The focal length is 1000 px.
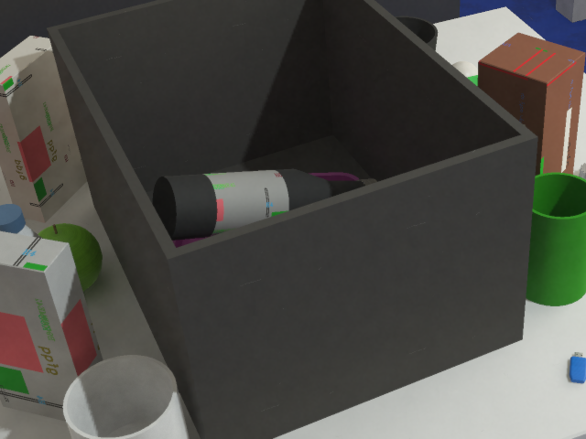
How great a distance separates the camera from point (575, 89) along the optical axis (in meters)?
0.950

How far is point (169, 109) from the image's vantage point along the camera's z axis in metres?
1.079

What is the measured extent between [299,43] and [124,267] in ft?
1.029

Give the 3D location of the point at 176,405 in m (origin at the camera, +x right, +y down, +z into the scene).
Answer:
(-0.090, 0.144, 0.773)

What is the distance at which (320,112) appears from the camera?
1161 mm

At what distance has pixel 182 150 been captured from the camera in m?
1.115

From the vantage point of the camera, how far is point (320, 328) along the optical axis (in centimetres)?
78.5

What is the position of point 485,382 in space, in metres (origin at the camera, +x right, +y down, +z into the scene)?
(0.168, 0.142, 0.862)

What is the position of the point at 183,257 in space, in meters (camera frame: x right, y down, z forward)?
(-0.076, 0.026, 0.691)

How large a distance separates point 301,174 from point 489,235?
0.235 metres

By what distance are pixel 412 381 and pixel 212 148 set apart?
395mm

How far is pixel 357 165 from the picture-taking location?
44.53 inches

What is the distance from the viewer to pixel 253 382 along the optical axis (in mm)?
788

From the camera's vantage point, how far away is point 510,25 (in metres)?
1.371

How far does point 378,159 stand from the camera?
1.071m

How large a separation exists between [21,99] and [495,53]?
18.82 inches

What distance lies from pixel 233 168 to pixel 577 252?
424 mm

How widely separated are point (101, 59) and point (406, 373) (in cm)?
44.4
